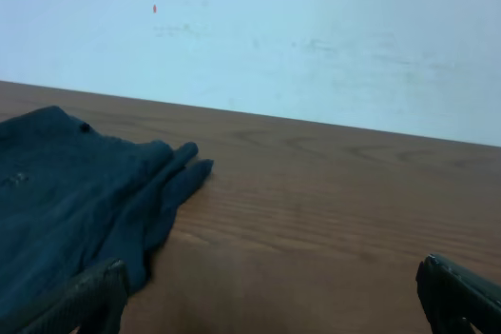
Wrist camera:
The navy cloth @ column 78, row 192 has a depth from the camera of 30.2 centimetres.
To line up with the navy cloth, the gripper must shift left.
